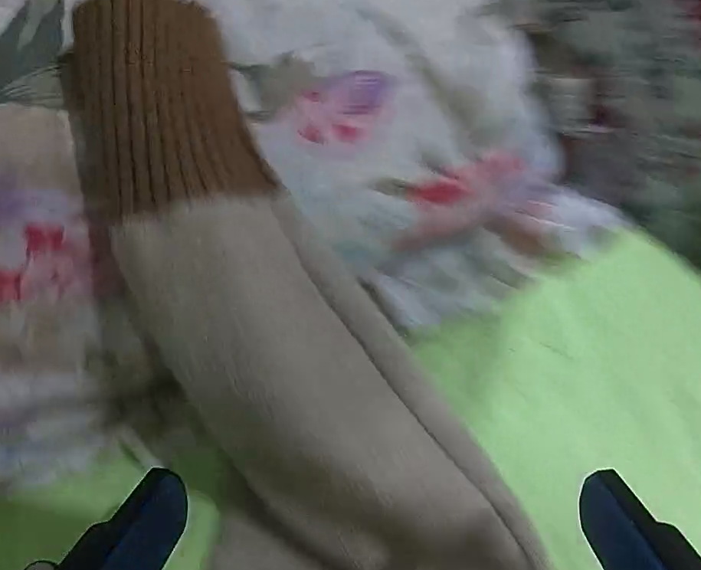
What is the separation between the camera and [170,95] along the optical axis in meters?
0.13

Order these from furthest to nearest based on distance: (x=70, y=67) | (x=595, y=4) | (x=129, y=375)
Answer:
(x=595, y=4) > (x=129, y=375) > (x=70, y=67)

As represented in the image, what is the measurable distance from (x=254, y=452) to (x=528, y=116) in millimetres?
206

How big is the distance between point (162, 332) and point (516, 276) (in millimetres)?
184

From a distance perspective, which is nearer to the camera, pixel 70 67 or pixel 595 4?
pixel 70 67

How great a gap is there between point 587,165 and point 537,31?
10.1cm

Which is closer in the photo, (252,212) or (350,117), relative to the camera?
(252,212)

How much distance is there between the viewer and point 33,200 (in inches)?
5.18

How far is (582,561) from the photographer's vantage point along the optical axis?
16.6 centimetres

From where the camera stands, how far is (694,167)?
24.4 cm

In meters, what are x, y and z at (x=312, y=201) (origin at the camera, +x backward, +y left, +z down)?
(-0.181, 0.015, -0.033)

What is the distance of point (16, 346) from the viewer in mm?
146

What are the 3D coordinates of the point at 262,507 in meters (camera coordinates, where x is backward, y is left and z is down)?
(-0.172, 0.037, 0.088)

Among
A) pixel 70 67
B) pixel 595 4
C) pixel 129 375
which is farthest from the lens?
pixel 595 4

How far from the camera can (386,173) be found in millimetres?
193

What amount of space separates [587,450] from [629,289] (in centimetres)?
10.7

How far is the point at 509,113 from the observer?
21.8cm

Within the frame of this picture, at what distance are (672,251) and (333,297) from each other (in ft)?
0.91

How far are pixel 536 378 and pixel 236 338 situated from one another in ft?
0.51

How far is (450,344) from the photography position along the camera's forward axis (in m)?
0.23

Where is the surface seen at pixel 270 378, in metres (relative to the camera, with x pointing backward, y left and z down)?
(-0.129, 0.022, 0.026)

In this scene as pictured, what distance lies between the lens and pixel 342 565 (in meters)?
0.15

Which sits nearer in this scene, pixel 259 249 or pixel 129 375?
pixel 259 249
